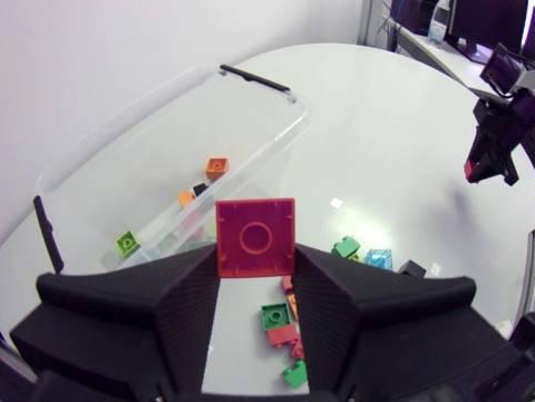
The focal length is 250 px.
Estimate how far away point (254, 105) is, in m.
0.30
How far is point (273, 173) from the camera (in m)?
0.28
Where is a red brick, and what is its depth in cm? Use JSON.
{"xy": [256, 237], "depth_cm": 10.0}
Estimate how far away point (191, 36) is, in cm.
53.2
